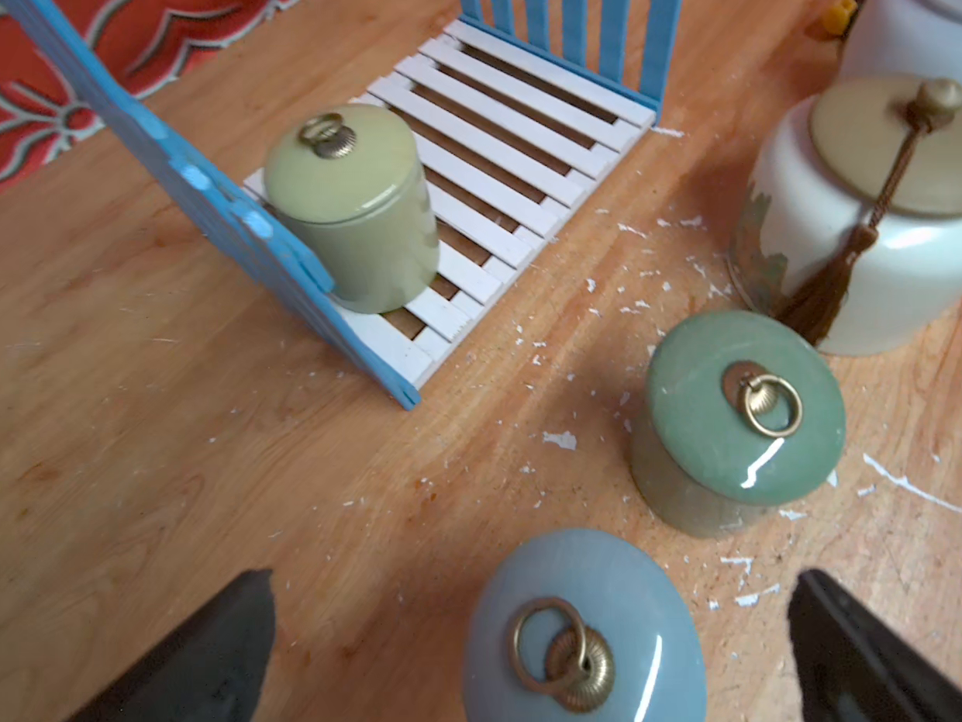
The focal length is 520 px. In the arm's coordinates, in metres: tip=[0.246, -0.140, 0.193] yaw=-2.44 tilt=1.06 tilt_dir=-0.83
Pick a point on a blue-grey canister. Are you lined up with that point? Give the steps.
Blue-grey canister: pixel (585, 673)
Where the gripper would land if it went straight down: (540, 627)
Gap right in the image: about 0.013 m
Gap up in the image: about -0.011 m
Image right, in the arm's axes = (cos(yaw), sin(yaw)) = (cos(-2.44), sin(-2.44)) = (-0.764, -0.645)
Image up, in the arm's axes = (-sin(yaw), cos(yaw)) = (0.645, -0.764)
Move = gap right * image right + gap up * image up = 0.013 * (-0.764, -0.645) + (-0.011) * (0.645, -0.764) = (-0.017, 0.000) m
Goal = tip + move = (0.246, -0.140) + (-0.017, 0.000) = (0.229, -0.140) m
Length of the move = sqrt((-0.017)^2 + 0.000^2) = 0.017 m
Lined up (within 0.02 m)? 0.017 < 0.02, so yes
